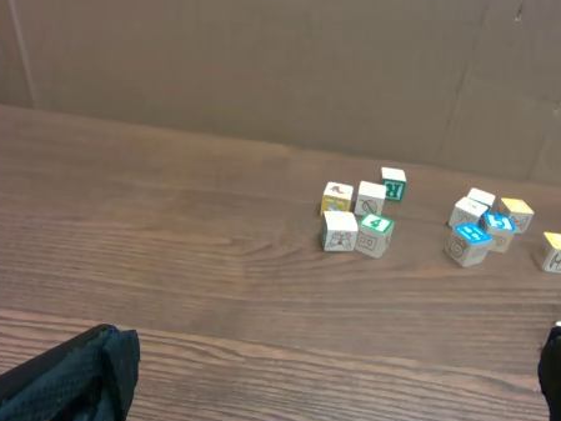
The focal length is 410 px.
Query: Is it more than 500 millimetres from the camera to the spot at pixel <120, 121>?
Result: yes
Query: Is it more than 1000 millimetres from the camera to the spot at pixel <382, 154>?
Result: no
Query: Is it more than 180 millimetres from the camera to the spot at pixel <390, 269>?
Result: yes
